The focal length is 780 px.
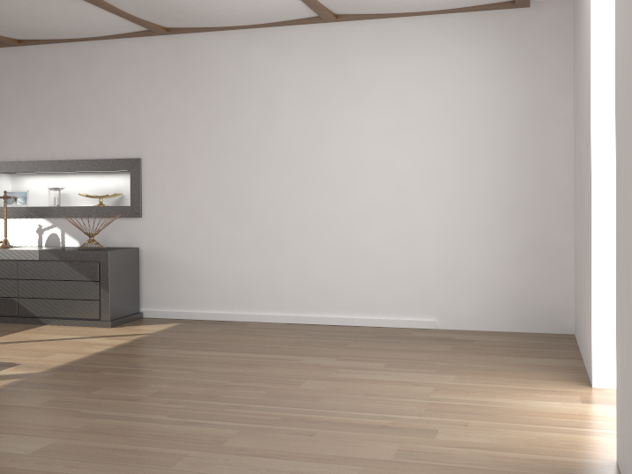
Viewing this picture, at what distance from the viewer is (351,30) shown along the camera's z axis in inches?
241

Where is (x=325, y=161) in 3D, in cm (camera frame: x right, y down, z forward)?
(8, -60, 623)

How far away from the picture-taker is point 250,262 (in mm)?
6431

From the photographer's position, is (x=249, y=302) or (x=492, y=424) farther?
(x=249, y=302)

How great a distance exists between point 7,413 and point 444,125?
12.3ft

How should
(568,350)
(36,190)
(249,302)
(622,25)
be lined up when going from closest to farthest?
1. (622,25)
2. (568,350)
3. (249,302)
4. (36,190)

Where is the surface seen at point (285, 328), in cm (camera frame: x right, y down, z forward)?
(-24, 71, 611)

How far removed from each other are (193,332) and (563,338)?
270 centimetres

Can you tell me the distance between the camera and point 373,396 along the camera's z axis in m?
3.96

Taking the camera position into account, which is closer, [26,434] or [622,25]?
[622,25]

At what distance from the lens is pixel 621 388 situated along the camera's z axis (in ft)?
9.20

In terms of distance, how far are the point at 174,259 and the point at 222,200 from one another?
668mm

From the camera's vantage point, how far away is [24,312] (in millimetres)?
6373

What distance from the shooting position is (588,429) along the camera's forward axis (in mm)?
3401

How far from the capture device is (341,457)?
3.03 m

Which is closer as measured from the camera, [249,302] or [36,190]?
[249,302]

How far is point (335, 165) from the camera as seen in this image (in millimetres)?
6206

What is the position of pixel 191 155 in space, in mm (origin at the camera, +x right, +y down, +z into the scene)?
(-1046, -686, 6529)

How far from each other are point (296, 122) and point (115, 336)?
2.19m

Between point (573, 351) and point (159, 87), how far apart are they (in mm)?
3881

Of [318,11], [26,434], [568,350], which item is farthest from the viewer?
[318,11]

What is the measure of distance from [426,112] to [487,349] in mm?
1890

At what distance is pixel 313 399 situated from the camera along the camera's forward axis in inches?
154
